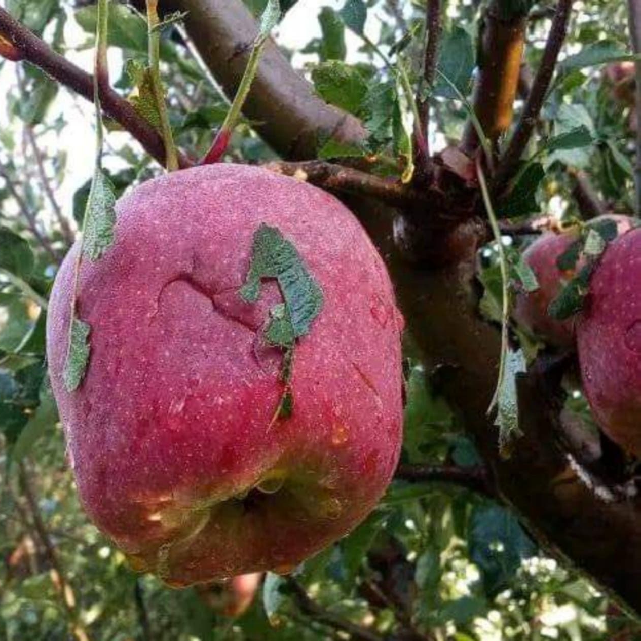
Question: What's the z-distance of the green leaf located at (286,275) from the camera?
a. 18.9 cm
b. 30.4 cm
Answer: b

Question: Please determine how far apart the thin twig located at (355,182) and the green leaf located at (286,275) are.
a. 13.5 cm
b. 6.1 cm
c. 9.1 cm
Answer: b

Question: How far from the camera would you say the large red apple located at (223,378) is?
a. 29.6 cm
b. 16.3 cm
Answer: a

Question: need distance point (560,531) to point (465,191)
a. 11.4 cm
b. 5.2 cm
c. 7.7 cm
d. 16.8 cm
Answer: a

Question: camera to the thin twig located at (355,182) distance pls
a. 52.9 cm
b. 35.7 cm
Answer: b

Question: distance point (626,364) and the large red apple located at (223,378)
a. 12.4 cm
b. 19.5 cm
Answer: a

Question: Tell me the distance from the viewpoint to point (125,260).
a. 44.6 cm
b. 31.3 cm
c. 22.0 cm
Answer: b

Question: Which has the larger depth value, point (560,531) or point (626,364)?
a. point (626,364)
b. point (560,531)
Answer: b

